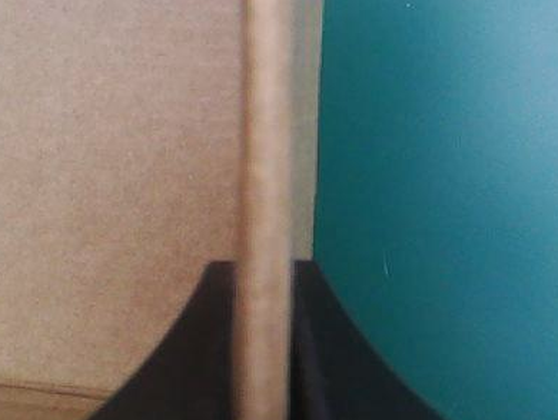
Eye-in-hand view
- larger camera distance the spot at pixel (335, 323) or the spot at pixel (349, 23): spot at pixel (349, 23)
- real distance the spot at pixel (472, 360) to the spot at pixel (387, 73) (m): 0.11
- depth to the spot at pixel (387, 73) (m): 0.27
